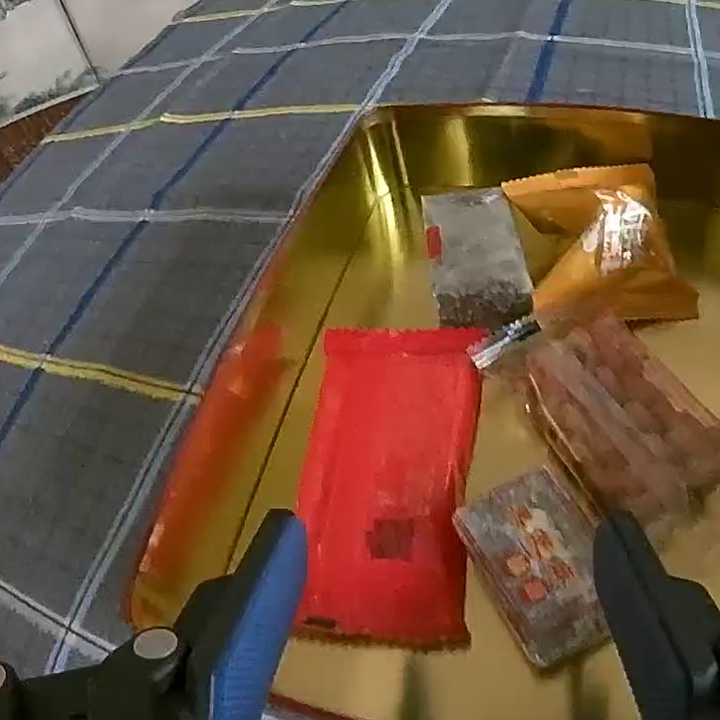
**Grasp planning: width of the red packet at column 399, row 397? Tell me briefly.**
Roughly 0.052 metres.

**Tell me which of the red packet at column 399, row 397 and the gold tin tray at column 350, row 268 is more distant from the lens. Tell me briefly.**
I'd go with the gold tin tray.

